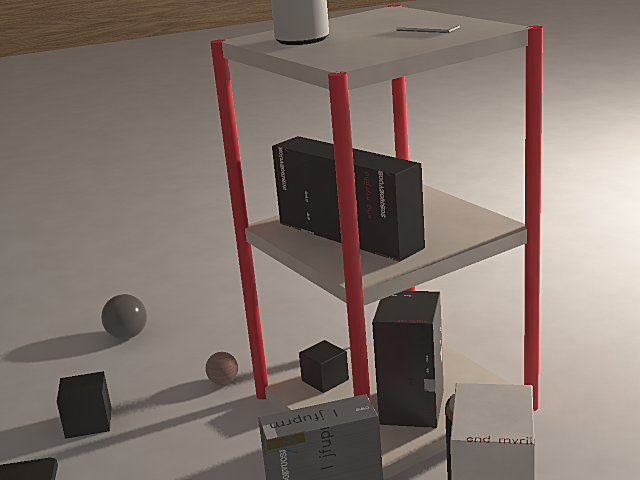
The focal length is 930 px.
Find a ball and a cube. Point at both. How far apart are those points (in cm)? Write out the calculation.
Ball: pixel (221, 368), depth ≈ 110.9 cm
Cube: pixel (84, 404), depth ≈ 104.1 cm
Gap across the image ≈ 15.0 cm
Depth gap = 110.9 − 104.1 = 6.8 cm
Straight-line distance = √(gap across the image² + depth gap²) = √(15.0² + 6.8²) = 16.5 cm
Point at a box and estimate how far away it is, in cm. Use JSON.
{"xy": [376, 196], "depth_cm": 88.8}
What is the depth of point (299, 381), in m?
1.09
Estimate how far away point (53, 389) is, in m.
1.15
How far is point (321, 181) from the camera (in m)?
0.94
